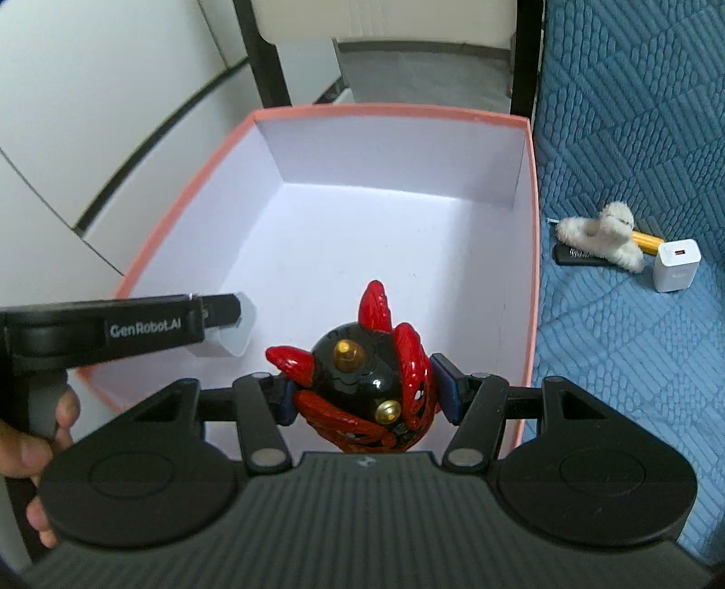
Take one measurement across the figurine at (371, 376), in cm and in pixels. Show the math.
Physical span ≈ 4.6 cm
Edge pixels: (306, 419), (421, 344)
Apparent span = √((421 − 306)² + (419 − 344)²) = 137 px
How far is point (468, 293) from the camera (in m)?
0.318
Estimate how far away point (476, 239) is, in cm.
34.8
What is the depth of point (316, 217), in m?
0.404
